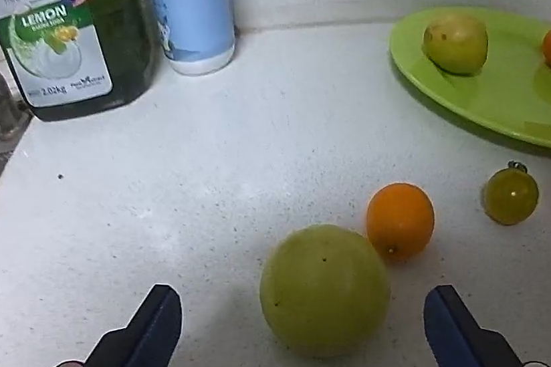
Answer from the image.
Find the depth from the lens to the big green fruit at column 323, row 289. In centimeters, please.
It's 13 centimeters away.
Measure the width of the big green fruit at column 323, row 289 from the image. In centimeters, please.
My estimate is 5 centimeters.
